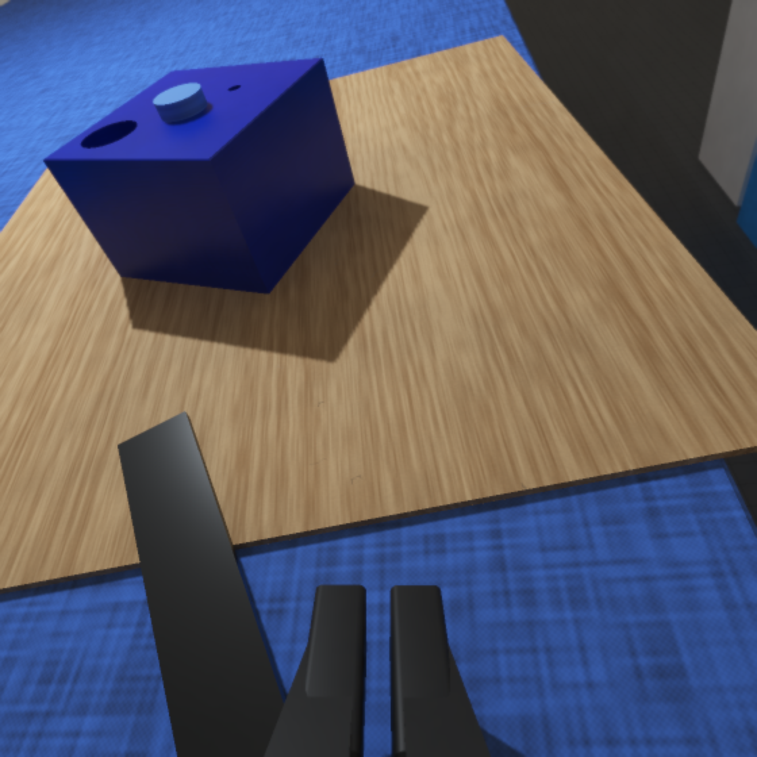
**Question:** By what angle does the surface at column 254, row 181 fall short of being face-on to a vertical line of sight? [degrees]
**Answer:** Around 90 deg.

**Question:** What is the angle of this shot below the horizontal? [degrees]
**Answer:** Around 46 deg.

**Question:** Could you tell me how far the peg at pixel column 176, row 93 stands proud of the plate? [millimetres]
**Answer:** Around 7mm.

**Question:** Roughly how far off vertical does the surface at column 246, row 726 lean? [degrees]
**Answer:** Around 90 deg.

